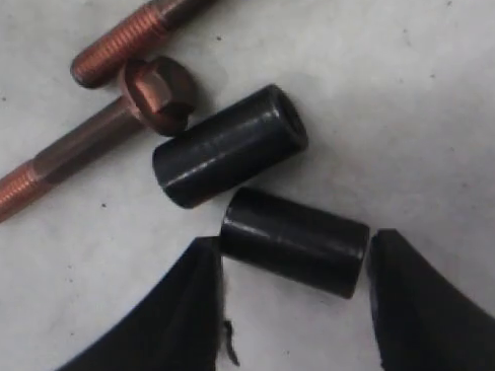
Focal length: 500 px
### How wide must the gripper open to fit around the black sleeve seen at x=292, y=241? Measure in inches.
0.7 inches

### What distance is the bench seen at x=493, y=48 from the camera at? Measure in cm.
11.7 centimetres

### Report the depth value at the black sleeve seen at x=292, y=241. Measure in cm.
11.8 centimetres

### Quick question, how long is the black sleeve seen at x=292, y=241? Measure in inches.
1.4 inches

